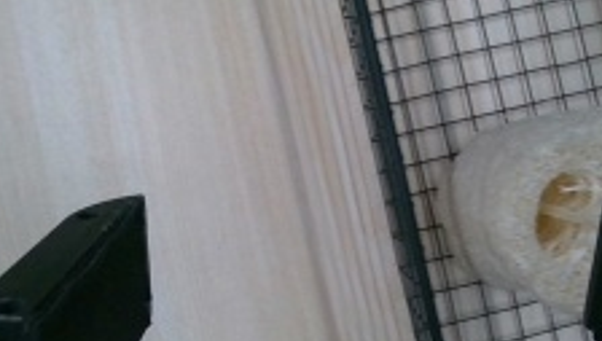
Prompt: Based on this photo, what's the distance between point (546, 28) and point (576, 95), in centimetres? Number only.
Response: 3.1

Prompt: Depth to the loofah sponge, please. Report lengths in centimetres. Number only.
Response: 16.2

